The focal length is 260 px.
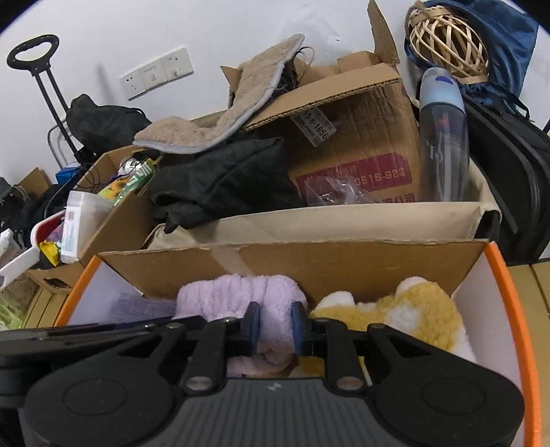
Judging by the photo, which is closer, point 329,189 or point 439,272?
point 439,272

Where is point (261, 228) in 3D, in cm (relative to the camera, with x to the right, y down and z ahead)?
(-1.4, -2.0, 25.6)

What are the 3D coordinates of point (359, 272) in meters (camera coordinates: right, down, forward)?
(0.053, 0.015, 0.156)

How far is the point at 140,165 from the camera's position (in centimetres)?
38.5

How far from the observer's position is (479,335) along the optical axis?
4.63 inches

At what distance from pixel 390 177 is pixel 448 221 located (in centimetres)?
10.6

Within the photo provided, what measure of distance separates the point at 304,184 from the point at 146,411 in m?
0.316

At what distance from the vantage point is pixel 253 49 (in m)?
0.499

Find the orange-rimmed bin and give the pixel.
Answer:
(515,309)

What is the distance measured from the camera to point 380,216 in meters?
0.225

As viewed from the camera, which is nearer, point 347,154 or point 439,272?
point 439,272

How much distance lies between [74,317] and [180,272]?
11.1cm

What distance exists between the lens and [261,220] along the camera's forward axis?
253 millimetres

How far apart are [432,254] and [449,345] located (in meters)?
0.057

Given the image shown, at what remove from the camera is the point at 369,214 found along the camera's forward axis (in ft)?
0.745

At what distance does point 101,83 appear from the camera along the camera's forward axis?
55.3cm

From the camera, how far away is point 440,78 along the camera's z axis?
0.770 ft

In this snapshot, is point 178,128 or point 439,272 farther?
point 178,128
